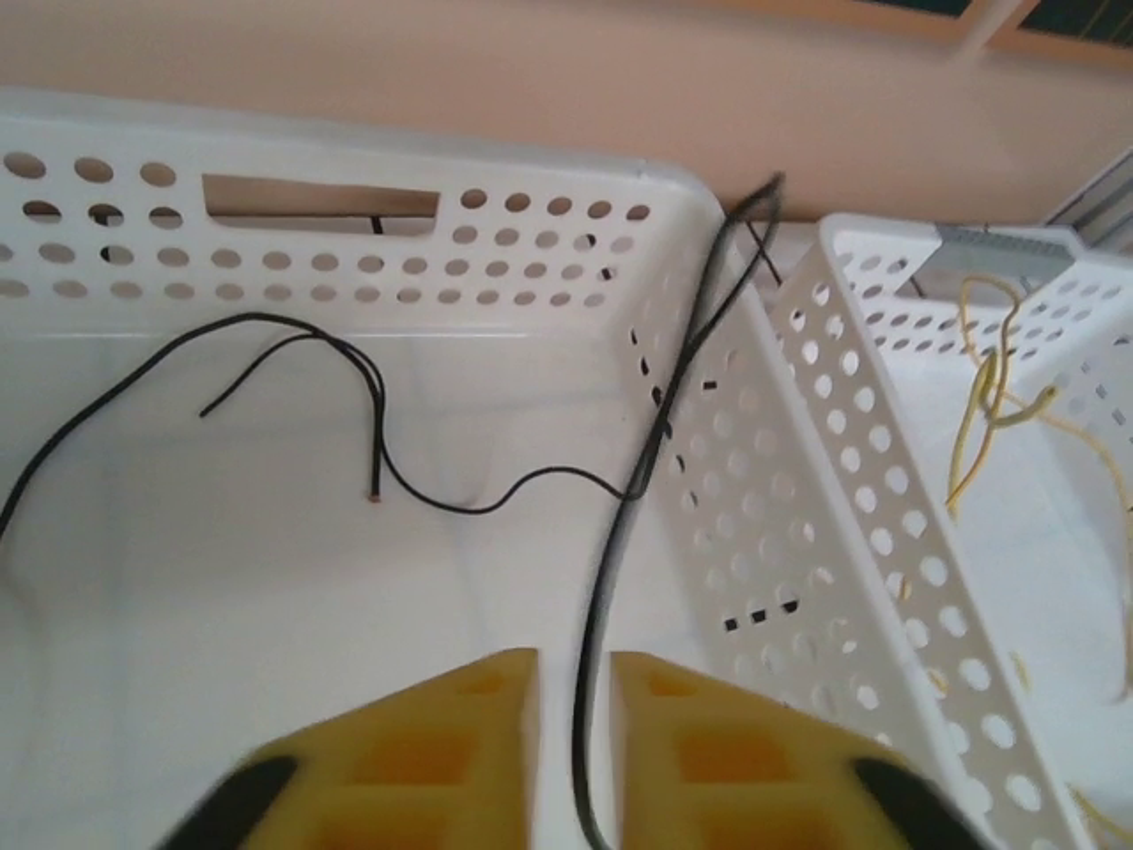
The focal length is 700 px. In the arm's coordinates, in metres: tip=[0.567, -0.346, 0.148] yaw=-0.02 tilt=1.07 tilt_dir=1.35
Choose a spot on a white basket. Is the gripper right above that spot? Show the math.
White basket: at (218, 597)
Where the gripper would land: (416, 787)
Offset right in the picture ≈ -0.064 m
Offset up in the picture ≈ 0.048 m
Picture right, in the arm's axes = (cos(yaw), sin(yaw)) = (cos(-0.02), sin(-0.02)) = (1.000, -0.020)
Picture up, in the arm's axes = (-sin(yaw), cos(yaw)) = (0.020, 1.000)
Move = offset right * picture right + offset up * picture up = -0.064 * (1.000, -0.020) + 0.048 * (0.020, 1.000) = (-0.063, 0.049) m
Target = tip + move = (0.567, -0.346) + (-0.063, 0.049) = (0.504, -0.297) m
Distance to move = sqrt((-0.063)^2 + 0.049^2) = 0.080 m
Lined up (within 0.02 m)? 0.080 >= 0.02, so no
